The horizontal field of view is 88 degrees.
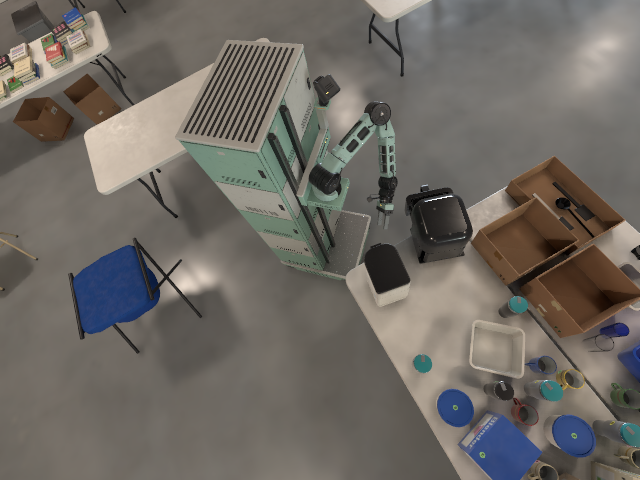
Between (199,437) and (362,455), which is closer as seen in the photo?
(362,455)

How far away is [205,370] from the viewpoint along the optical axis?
2.689m

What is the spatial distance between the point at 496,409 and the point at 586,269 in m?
0.879

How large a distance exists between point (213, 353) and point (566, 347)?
2.390 metres

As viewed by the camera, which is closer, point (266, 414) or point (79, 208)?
point (266, 414)

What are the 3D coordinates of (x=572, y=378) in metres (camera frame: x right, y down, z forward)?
(1.229, 0.674, 1.626)

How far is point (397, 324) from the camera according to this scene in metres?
1.864

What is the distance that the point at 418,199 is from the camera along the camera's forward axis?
197.5 cm

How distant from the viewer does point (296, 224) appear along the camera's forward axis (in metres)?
1.860

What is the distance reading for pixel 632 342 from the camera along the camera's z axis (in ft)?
5.391

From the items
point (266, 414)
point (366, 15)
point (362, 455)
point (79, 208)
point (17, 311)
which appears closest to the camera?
point (362, 455)

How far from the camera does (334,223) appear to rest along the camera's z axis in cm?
265.2

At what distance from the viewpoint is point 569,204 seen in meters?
1.923

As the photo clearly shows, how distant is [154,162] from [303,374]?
202.4 centimetres

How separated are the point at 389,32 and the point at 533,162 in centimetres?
218.3

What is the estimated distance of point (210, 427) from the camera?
2519 mm

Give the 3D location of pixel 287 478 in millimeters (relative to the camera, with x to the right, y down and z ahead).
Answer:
(-225, 1649, 2309)

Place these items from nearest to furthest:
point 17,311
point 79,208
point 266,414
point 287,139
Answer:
1. point 287,139
2. point 266,414
3. point 17,311
4. point 79,208

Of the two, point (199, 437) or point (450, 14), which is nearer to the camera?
point (199, 437)

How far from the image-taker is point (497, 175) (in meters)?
2.900

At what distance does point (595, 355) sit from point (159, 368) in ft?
9.673

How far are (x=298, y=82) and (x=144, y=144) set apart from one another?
185.7 centimetres

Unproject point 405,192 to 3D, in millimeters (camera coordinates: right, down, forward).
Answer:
(765, -425, 2989)
